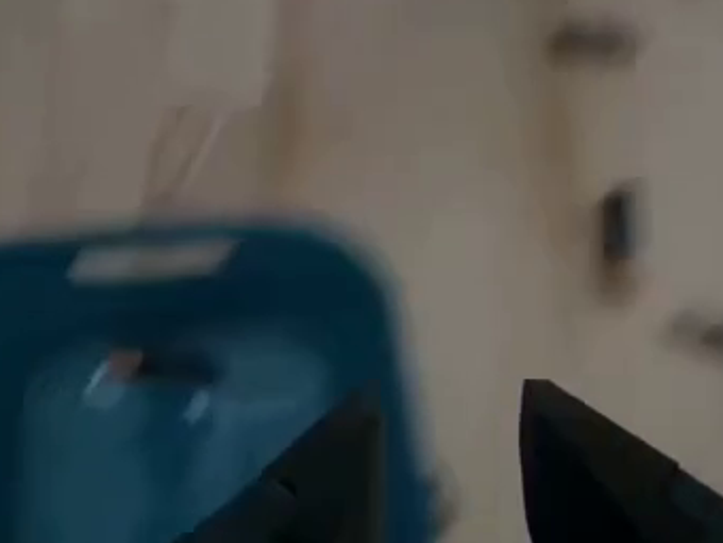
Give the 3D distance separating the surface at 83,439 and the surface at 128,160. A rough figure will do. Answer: 0.11 metres
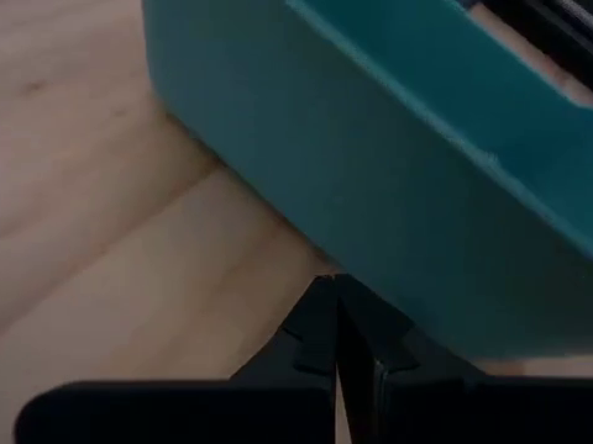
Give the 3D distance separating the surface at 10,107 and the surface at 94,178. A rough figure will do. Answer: 0.04 metres
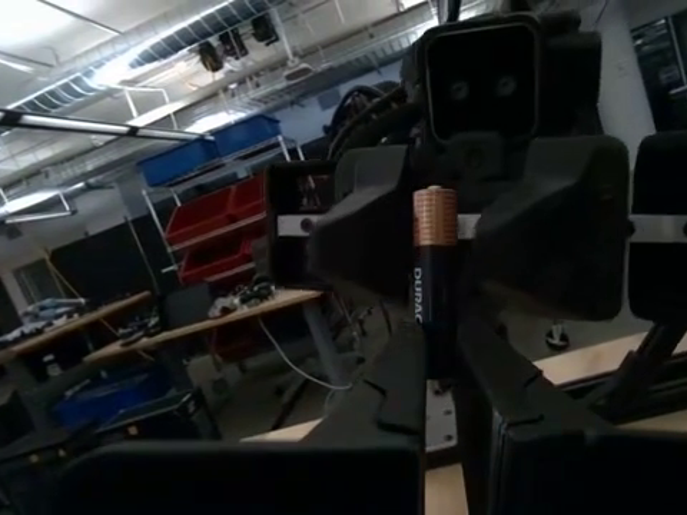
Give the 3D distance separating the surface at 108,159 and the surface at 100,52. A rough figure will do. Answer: 1.16 metres
